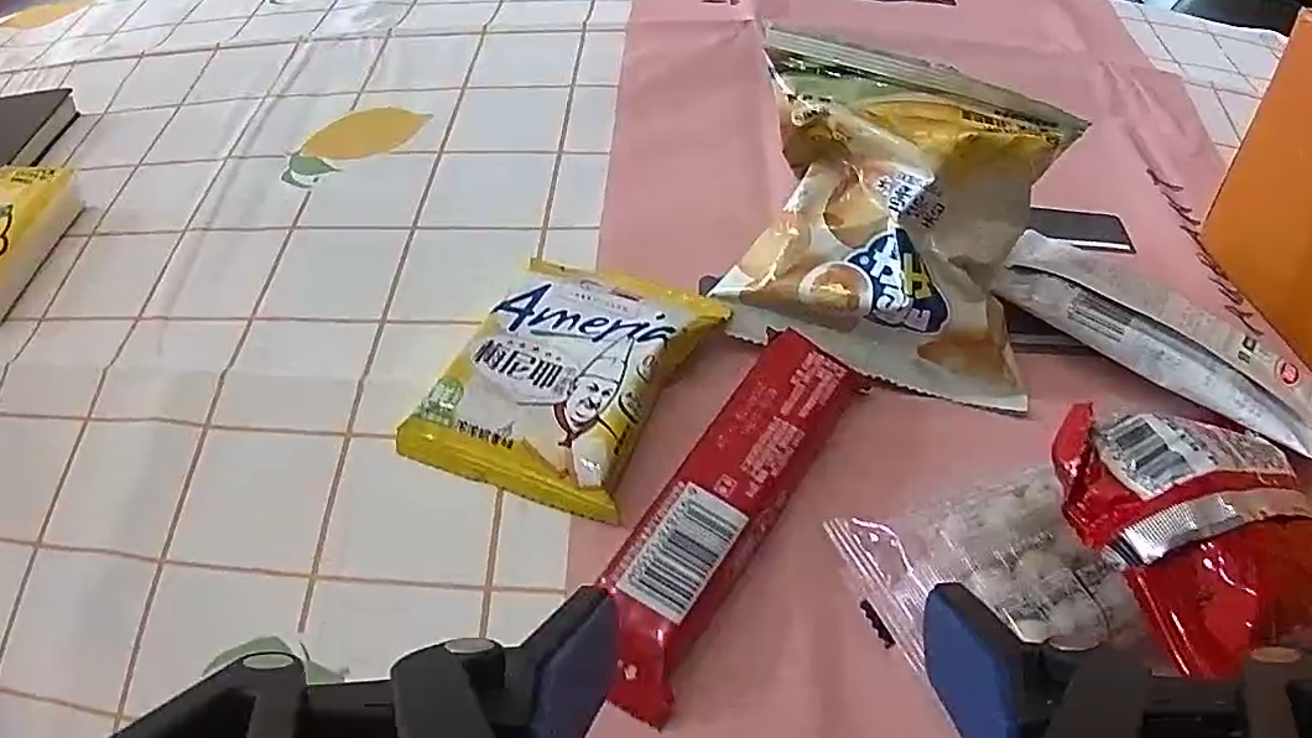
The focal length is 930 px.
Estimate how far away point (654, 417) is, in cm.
27.1
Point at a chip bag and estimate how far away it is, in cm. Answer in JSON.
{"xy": [921, 164], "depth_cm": 26.2}
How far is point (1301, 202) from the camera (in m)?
0.31
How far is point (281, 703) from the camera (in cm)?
8.1
